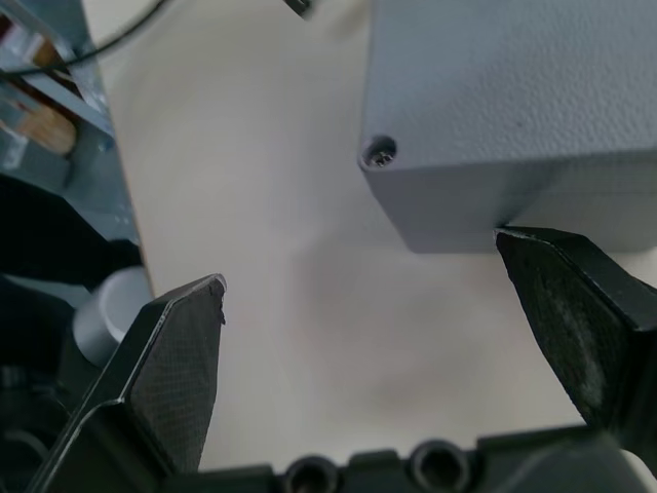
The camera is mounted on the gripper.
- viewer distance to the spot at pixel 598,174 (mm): 72
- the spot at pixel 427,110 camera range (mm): 82
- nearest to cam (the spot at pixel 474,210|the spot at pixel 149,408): spot at pixel 149,408
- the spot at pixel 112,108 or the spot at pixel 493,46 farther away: spot at pixel 112,108
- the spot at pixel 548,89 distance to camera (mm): 75
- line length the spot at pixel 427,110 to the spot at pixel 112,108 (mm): 199
